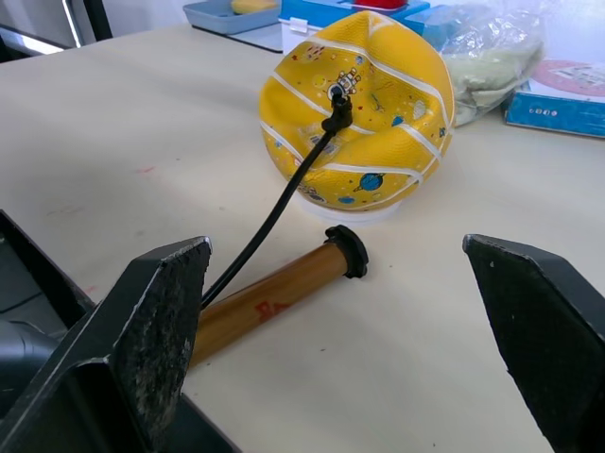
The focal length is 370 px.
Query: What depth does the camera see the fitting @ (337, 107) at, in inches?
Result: 12.4in
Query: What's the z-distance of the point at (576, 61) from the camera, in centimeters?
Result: 53.5cm
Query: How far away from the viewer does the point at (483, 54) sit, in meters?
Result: 0.453m
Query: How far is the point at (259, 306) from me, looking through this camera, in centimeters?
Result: 25.2cm
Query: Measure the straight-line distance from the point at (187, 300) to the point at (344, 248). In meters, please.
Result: 0.211m
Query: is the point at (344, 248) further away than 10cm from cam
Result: yes
